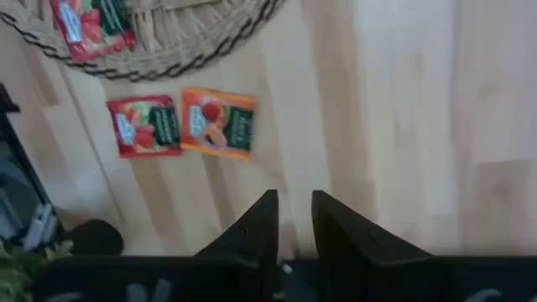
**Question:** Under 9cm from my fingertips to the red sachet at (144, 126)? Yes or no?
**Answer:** no

